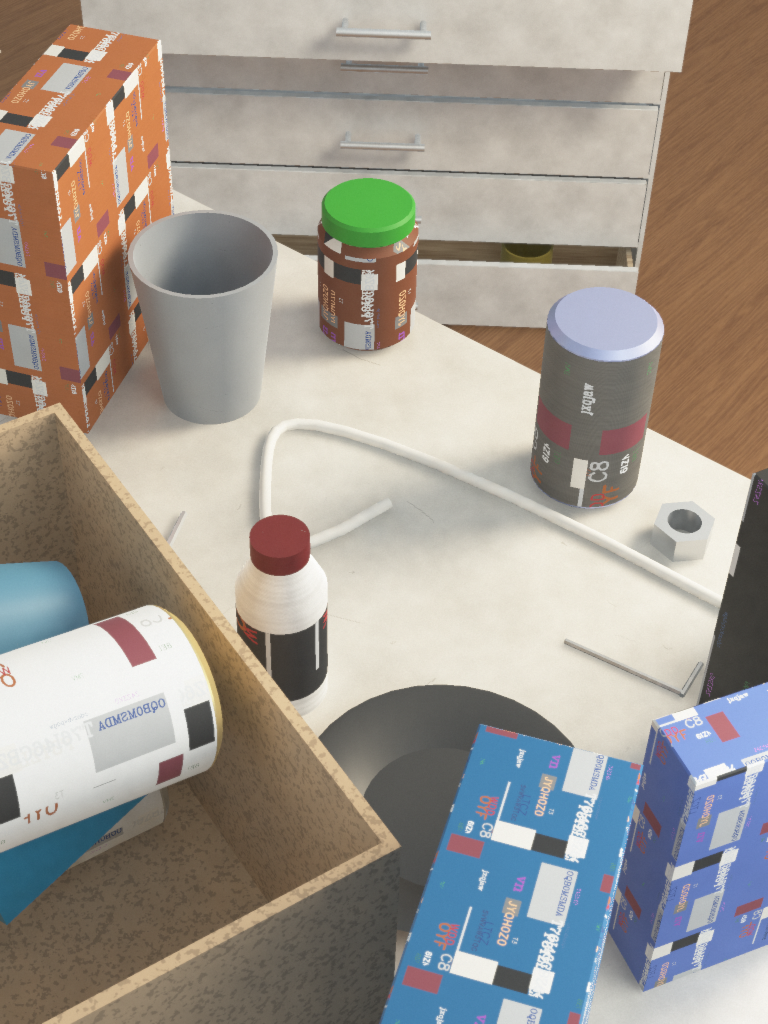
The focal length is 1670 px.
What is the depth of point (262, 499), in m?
0.998
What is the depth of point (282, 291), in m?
1.155
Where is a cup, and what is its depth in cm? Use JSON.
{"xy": [206, 329], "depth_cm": 98.9}
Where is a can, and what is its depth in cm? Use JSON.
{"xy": [595, 396], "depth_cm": 94.1}
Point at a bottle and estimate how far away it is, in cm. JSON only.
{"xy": [285, 609], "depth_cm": 83.1}
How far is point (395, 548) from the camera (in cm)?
98.1
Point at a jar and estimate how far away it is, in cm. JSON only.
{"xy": [367, 264], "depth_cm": 105.4}
